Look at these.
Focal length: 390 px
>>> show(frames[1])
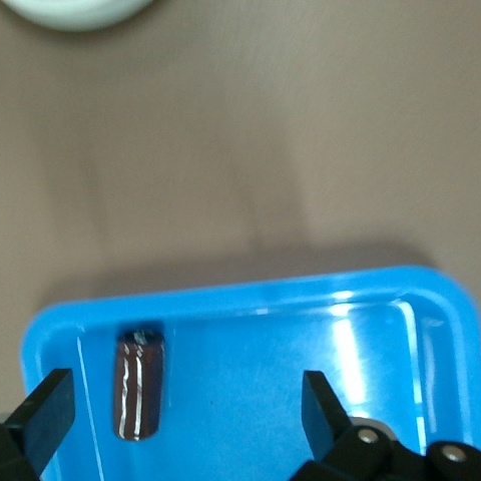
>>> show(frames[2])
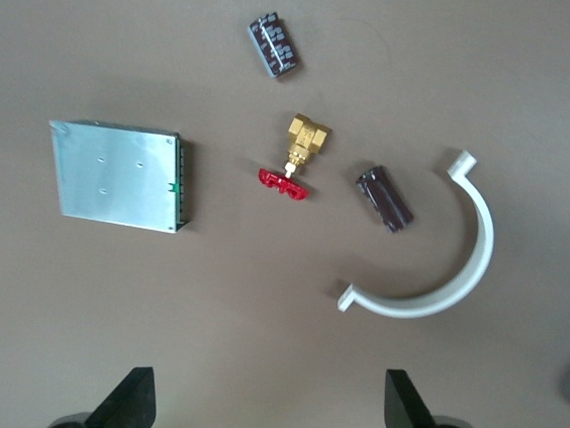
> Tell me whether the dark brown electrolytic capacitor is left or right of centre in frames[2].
Right
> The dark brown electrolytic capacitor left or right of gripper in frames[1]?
Left
